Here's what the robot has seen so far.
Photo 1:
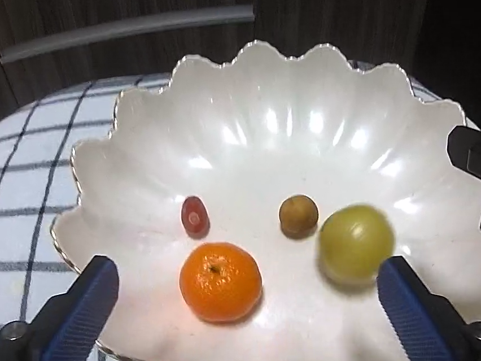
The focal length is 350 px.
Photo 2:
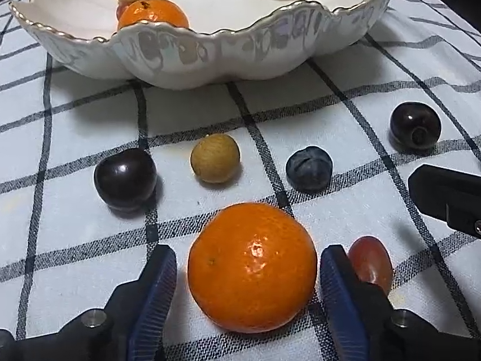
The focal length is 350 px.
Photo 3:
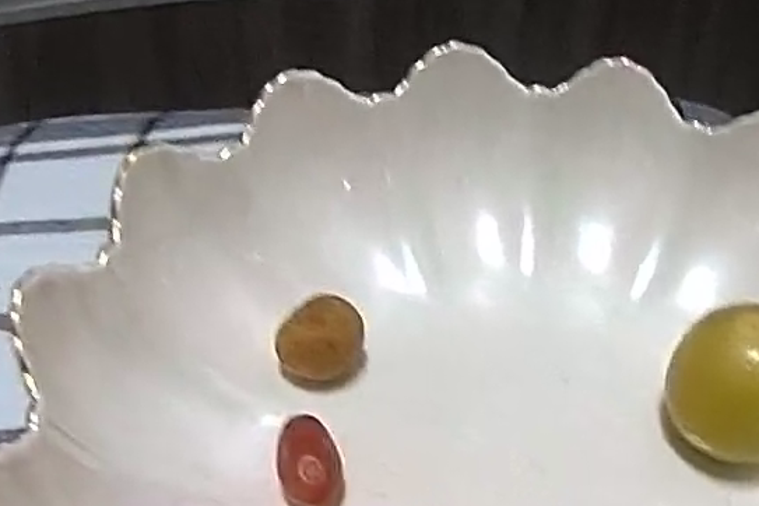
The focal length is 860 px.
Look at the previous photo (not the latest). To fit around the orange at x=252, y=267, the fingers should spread four centimetres.
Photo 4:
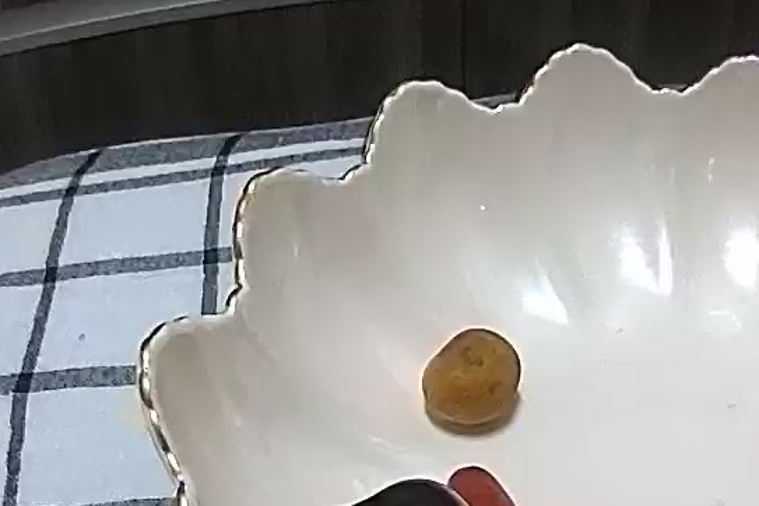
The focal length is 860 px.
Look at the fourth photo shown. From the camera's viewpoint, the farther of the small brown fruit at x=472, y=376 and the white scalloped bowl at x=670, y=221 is the white scalloped bowl.
